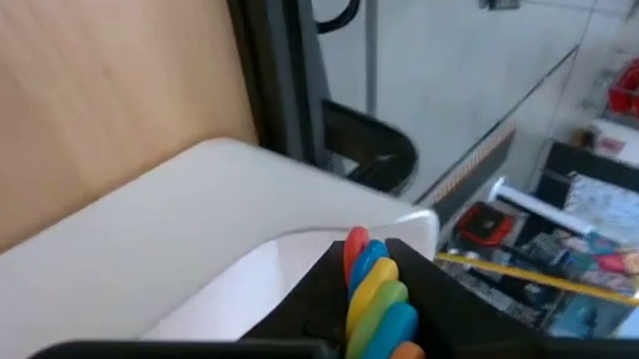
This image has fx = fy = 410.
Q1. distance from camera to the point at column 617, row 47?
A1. About 413 cm

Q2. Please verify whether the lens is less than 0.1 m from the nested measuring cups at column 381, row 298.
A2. Yep

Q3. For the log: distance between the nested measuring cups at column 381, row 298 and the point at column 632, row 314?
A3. About 454 cm

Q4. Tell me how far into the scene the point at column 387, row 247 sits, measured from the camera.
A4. About 10 cm

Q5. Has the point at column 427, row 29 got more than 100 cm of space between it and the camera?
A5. Yep

